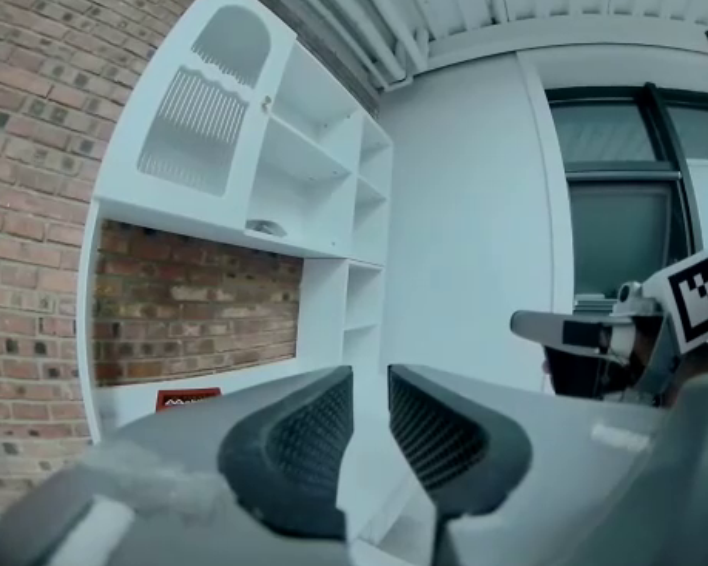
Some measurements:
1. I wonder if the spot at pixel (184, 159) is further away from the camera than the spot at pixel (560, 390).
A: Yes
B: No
A: Yes
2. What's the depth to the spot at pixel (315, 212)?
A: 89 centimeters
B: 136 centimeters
A: 89 centimeters
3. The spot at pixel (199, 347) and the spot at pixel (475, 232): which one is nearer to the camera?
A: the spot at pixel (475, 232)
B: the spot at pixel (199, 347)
B: the spot at pixel (199, 347)
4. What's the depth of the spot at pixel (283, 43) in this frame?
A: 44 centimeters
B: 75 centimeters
A: 44 centimeters
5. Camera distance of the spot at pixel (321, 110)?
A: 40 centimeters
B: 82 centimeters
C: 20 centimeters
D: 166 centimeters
B: 82 centimeters
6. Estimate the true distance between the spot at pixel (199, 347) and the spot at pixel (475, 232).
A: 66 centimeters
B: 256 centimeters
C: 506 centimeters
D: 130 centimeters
D: 130 centimeters
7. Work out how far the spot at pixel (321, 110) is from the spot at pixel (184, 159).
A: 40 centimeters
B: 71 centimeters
B: 71 centimeters
